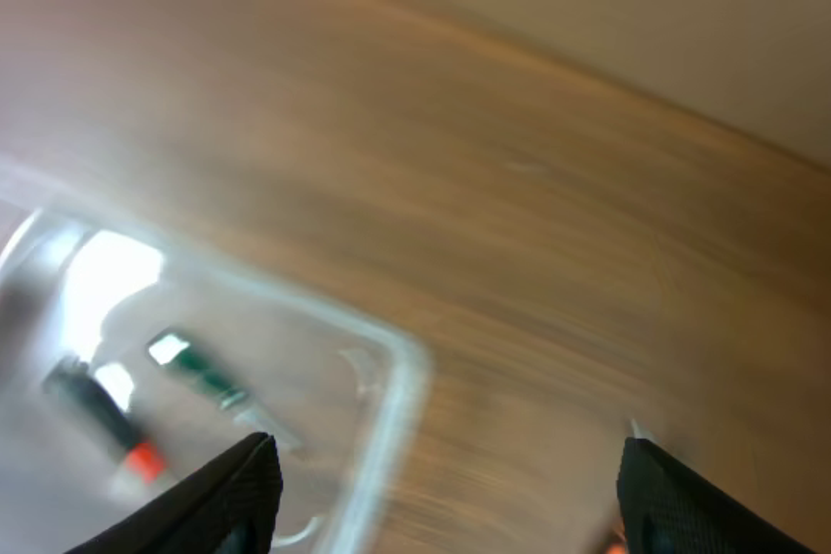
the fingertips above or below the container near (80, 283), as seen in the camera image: below
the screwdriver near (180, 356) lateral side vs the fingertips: left
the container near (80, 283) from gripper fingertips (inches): 14
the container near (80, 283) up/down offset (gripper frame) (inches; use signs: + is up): -3
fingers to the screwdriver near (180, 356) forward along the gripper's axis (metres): 0.22
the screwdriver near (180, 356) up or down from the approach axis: down
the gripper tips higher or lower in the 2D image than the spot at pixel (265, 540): higher
